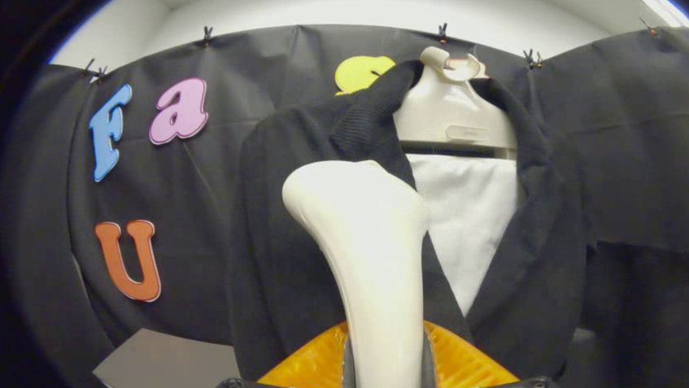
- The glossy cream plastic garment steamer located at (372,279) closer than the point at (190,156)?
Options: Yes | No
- Yes
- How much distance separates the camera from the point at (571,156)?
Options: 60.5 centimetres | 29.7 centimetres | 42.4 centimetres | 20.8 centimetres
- 20.8 centimetres
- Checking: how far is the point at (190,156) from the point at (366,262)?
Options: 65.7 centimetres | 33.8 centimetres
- 65.7 centimetres
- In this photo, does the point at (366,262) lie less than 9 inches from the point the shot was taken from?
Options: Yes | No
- Yes
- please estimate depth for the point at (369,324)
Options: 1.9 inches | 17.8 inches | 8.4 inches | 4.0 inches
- 4.0 inches
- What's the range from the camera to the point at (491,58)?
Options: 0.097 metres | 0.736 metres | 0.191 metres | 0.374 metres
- 0.736 metres
